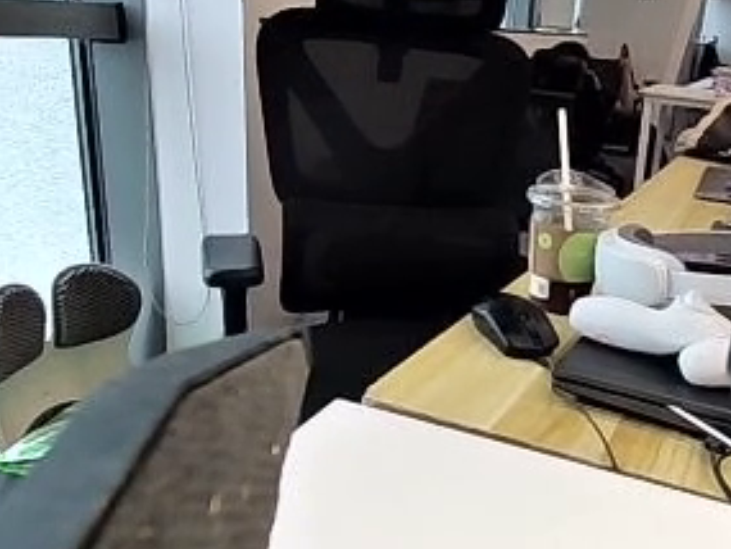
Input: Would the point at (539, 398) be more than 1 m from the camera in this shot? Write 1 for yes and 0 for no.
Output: 0
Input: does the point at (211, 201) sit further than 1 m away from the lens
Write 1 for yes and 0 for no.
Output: 1
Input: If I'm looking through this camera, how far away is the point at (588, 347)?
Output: 0.628 m
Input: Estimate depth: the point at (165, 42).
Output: 1.617 m
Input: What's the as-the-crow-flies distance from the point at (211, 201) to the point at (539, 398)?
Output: 1.200 m
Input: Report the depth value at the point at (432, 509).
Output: 0.442 m
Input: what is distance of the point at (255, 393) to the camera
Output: 0.086 m
